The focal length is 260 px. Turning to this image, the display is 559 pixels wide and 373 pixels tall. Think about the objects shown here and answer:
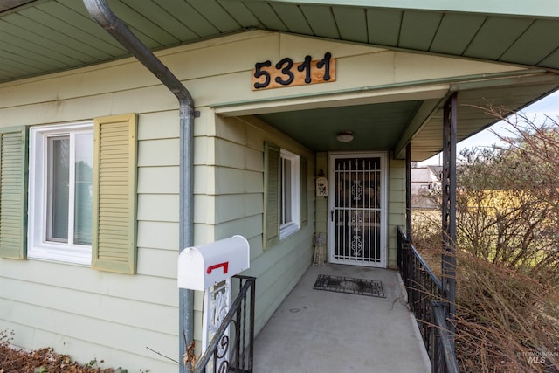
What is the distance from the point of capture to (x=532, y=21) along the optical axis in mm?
1055

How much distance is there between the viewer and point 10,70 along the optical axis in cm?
233

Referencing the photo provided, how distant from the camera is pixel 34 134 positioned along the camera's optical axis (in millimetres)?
2457

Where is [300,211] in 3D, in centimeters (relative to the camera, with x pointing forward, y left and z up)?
(397, -31, -39)

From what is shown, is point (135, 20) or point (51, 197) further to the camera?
point (51, 197)

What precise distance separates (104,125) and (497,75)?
2726 mm

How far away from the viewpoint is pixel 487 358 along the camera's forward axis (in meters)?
1.81

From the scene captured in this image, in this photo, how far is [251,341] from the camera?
196 cm

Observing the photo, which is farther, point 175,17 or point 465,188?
point 465,188

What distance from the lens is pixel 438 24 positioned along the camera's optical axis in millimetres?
1212

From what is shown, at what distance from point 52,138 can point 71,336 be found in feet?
6.01

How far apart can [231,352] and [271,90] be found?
201cm

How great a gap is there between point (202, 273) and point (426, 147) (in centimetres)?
369

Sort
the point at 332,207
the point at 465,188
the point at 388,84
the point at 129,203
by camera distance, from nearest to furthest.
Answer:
the point at 388,84
the point at 129,203
the point at 465,188
the point at 332,207

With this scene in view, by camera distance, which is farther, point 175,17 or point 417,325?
point 417,325

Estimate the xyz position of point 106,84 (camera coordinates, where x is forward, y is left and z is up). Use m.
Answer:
(2.19, 1.46, 0.86)

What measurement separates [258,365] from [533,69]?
2.64 m

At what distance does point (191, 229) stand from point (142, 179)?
61cm

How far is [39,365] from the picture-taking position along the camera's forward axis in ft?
7.18

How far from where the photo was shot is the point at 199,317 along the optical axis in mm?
1883

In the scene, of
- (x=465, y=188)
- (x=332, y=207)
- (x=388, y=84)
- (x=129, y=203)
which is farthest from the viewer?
(x=332, y=207)

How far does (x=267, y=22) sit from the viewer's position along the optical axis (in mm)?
1635

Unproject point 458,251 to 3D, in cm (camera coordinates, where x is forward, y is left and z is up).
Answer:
(154, -106, -38)
